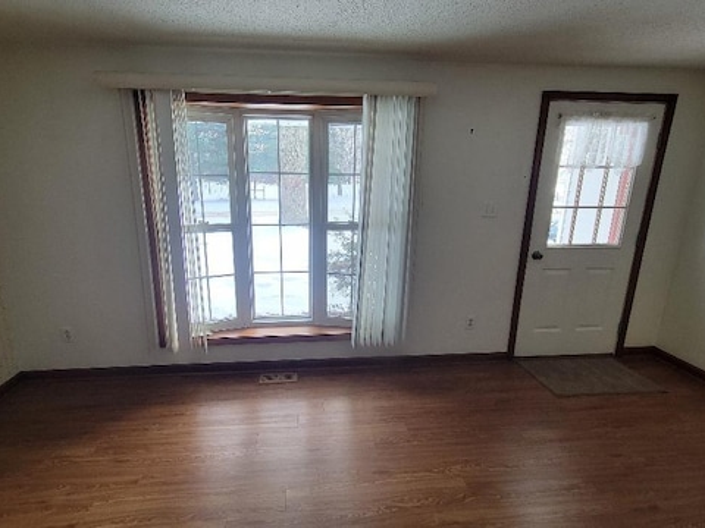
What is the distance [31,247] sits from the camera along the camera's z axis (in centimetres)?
235

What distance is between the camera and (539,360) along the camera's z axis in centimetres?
320

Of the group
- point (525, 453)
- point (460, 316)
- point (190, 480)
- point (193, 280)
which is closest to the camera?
point (190, 480)

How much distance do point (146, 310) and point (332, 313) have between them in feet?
4.54

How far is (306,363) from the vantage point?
9.60 feet

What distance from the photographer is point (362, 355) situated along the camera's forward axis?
9.82 feet

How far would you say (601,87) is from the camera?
2.82 metres

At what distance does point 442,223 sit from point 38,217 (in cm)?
275

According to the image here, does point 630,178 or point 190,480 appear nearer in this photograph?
point 190,480

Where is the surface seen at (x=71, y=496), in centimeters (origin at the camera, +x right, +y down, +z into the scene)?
(-130, 108, 166)

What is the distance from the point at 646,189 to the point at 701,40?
1.11 meters

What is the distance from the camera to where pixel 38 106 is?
2.18 m

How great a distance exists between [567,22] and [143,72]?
234 cm

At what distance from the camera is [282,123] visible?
2.65 meters

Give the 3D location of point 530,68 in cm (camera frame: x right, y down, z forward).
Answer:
(121, -135, 271)

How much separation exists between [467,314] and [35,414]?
302cm

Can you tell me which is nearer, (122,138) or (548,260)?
(122,138)

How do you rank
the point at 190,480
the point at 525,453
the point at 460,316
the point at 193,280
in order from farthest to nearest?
the point at 460,316 → the point at 193,280 → the point at 525,453 → the point at 190,480

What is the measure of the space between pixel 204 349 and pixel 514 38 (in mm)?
2790

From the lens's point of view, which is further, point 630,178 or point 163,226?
point 630,178

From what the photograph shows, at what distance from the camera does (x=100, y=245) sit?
8.00ft

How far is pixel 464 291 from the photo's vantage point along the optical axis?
9.83 feet

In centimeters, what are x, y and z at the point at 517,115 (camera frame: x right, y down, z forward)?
(115, -105, 277)
